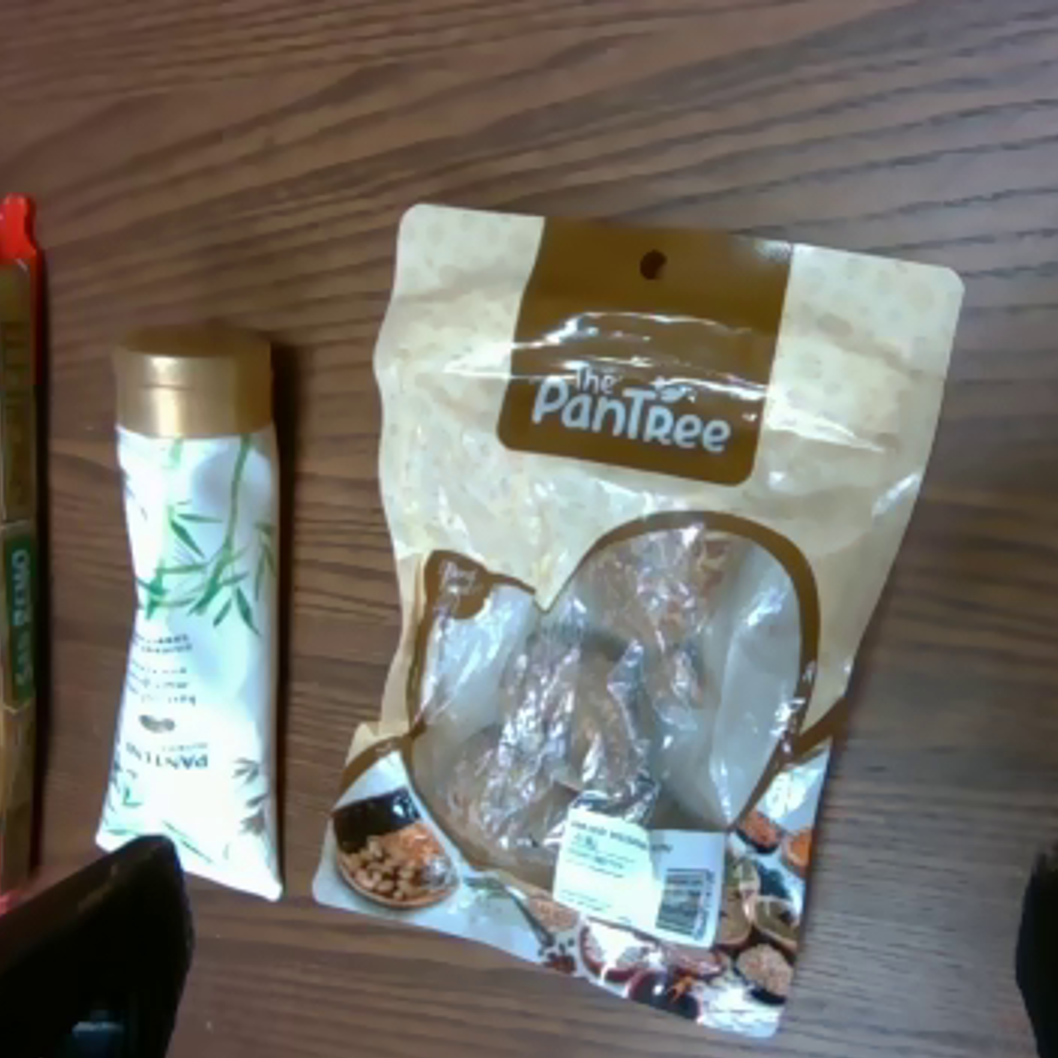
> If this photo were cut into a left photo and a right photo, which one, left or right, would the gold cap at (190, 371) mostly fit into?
left
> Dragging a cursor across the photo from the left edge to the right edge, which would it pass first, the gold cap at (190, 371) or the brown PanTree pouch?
the gold cap
